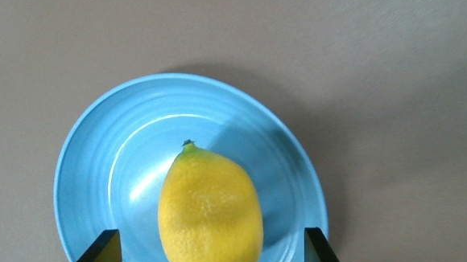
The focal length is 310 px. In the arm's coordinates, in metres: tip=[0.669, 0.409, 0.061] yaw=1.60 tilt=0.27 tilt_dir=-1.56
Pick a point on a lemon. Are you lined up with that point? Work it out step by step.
Lemon: pixel (210, 218)
Spot straight below the gripper: (213, 232)
Error right in the image ≈ -0.002 m
Error up in the image ≈ 0.007 m
Image right, in the arm's axes = (cos(yaw), sin(yaw)) = (cos(1.60), sin(1.60)) = (-0.029, 1.000)
Image up, in the arm's axes = (-sin(yaw), cos(yaw)) = (-1.000, -0.029)
Move = error right · image right + error up · image up = -0.002 · (-0.029, 1.000) + 0.007 · (-1.000, -0.029) = (-0.007, -0.002) m
Target = tip + move = (0.669, 0.409) + (-0.007, -0.002) = (0.662, 0.407) m
Length of the move = √((-0.007)² + (-0.002)²) = 0.007 m
Lined up (within 0.02 m)? 0.007 < 0.02, so yes
